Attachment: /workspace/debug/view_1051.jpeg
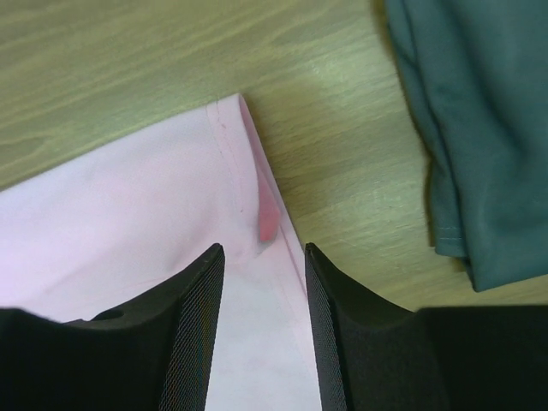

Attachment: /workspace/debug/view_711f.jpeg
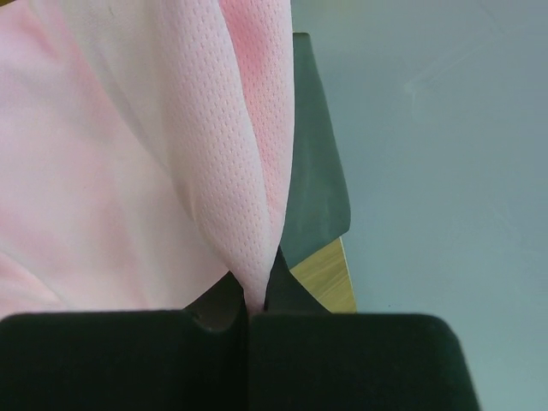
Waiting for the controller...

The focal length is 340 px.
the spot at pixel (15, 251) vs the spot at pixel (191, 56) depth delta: 3.2 inches
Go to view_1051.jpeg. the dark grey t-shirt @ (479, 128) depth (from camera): 6.3 inches
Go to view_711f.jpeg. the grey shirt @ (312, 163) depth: 12.4 inches
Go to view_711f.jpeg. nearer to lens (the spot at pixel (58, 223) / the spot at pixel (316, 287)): the spot at pixel (58, 223)
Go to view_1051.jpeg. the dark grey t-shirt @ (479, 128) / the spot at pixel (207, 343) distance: 6.0 inches
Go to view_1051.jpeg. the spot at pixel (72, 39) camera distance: 7.1 inches
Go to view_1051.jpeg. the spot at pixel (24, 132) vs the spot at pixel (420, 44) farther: the spot at pixel (24, 132)
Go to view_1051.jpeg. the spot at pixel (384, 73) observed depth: 6.9 inches
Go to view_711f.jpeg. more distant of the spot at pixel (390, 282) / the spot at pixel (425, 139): the spot at pixel (390, 282)
